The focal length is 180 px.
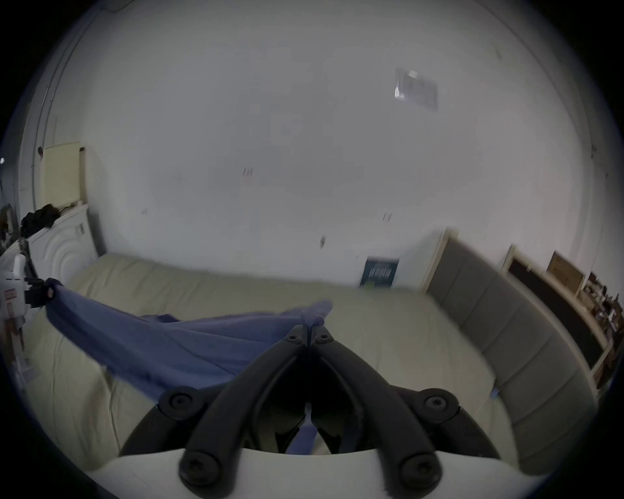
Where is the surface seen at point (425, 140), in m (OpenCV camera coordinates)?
(0.501, -0.483, 0.619)

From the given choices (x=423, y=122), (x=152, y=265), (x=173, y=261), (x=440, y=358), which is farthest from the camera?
(x=173, y=261)

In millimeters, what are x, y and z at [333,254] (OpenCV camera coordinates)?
(100, 20, 858)

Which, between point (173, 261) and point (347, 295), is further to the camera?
point (173, 261)

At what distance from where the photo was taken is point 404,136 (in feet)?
2.04

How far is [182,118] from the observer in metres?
0.56

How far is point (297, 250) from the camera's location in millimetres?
848

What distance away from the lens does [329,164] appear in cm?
68.7

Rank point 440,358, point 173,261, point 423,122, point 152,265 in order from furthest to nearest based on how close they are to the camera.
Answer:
1. point 173,261
2. point 152,265
3. point 423,122
4. point 440,358

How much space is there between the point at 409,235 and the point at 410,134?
0.47 meters

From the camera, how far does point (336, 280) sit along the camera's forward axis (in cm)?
90.9

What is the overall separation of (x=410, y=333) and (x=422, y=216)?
1.751 feet

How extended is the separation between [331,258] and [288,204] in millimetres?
317

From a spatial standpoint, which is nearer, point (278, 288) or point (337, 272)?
point (278, 288)

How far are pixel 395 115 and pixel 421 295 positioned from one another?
0.81 meters

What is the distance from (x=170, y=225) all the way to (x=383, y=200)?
106.6 cm

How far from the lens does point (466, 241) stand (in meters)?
0.82

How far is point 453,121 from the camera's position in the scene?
0.56 meters

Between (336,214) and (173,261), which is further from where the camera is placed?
(173,261)

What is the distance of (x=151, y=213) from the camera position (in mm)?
752

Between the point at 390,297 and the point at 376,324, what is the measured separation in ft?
0.66

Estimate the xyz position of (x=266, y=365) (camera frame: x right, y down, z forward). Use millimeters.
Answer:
(-19, 49, 67)

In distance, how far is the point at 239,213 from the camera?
0.77 meters
